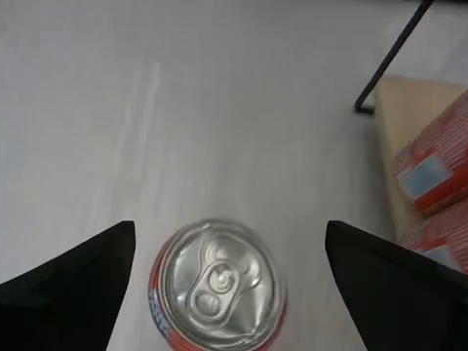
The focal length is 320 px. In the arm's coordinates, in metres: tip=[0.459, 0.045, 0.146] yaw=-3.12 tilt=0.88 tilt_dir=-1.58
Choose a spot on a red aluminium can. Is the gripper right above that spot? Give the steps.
Red aluminium can: at (452, 161)
Going straight down, the gripper lands at: (206, 304)
Error right in the image: about 0.149 m
Error up in the image: about 0.068 m
Image right, in the arm's axes = (cos(yaw), sin(yaw)) = (cos(-3.12), sin(-3.12)) = (-1.000, -0.022)
Image up, in the arm's axes = (-sin(yaw), cos(yaw)) = (0.022, -1.000)
Move = error right * image right + error up * image up = 0.149 * (-1.000, -0.022) + 0.068 * (0.022, -1.000) = (-0.148, -0.071) m
Goal = tip + move = (0.459, 0.045) + (-0.148, -0.071) = (0.311, -0.026) m
Distance to move = sqrt((-0.148)^2 + (-0.071)^2) = 0.164 m
Lined up (within 0.02 m)? 0.164 >= 0.02, so no
